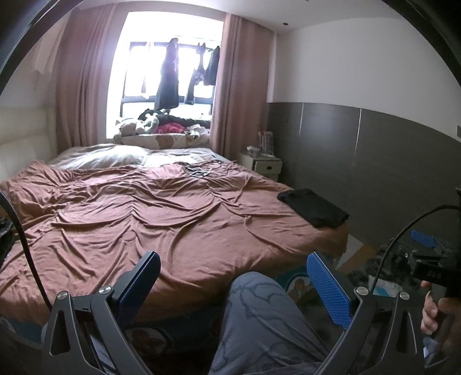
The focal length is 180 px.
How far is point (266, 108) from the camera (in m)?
2.037
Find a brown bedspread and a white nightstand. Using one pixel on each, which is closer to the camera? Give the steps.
Brown bedspread: at (90, 223), depth ≈ 44.8 cm
White nightstand: at (269, 167), depth ≈ 189.8 cm
Depths: 44.8 < 189.8
Answer: brown bedspread
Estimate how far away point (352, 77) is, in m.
1.029
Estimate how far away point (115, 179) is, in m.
0.819
